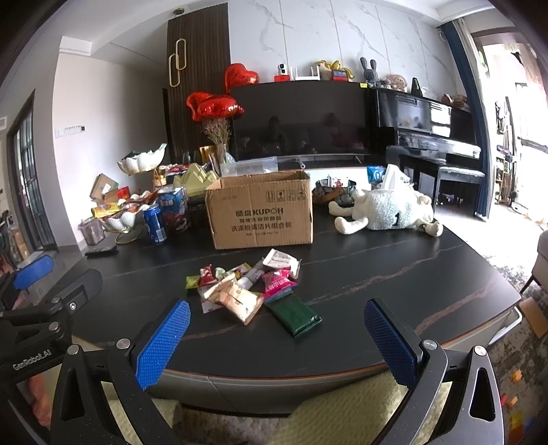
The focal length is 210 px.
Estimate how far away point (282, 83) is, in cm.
146.7
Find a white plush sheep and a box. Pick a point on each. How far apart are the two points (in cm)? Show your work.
White plush sheep: at (387, 212), depth ≈ 49.3 cm
Box: at (262, 214), depth ≈ 45.0 cm
Offset in the image plane ≈ 31.7 cm
Depth offset = 49.3 - 45.0 = 4.3 cm
Total distance = √(offset in the image plane² + depth offset²) = √(31.7² + 4.3²) = 32.0 cm
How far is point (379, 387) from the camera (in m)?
0.184
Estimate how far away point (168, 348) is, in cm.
8.2
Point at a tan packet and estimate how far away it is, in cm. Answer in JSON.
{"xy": [236, 301], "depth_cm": 30.8}
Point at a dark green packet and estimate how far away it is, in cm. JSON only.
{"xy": [296, 313], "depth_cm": 29.7}
